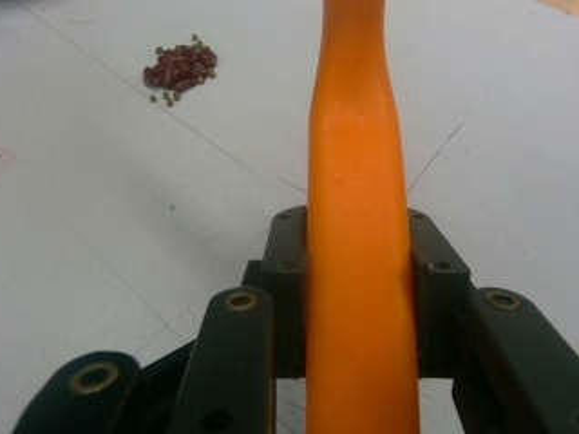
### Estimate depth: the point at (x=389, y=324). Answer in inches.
Depth: 3.0 in.

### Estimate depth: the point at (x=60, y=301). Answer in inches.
Depth: 7.8 in.

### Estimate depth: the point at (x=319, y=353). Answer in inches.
Depth: 3.0 in.

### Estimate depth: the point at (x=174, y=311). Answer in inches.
Depth: 7.6 in.

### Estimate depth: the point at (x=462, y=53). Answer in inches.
Depth: 11.6 in.

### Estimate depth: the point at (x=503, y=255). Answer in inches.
Depth: 8.0 in.

